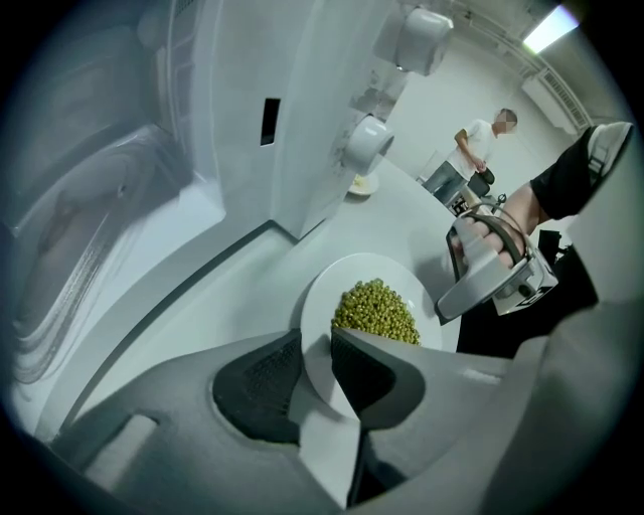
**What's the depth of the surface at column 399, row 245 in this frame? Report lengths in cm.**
21 cm

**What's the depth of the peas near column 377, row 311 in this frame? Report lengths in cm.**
13 cm

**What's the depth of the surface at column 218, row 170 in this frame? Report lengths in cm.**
6 cm

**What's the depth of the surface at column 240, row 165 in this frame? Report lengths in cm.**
7 cm

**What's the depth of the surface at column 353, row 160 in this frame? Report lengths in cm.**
8 cm

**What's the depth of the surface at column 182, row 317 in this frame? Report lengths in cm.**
9 cm

